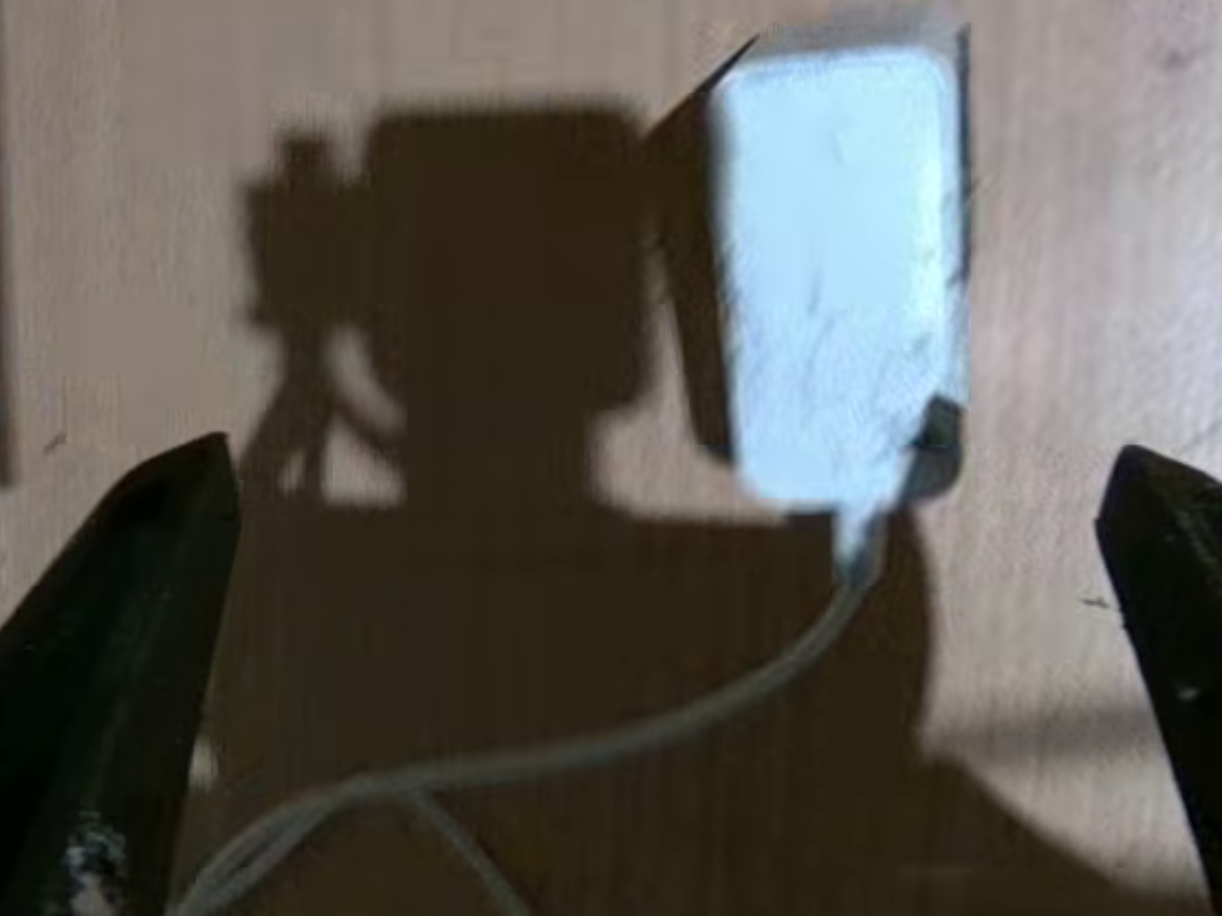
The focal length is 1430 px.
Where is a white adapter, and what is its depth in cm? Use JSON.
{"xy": [837, 111], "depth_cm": 16.1}
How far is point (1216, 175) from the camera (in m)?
0.202
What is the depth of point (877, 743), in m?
0.233
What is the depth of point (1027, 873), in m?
0.232
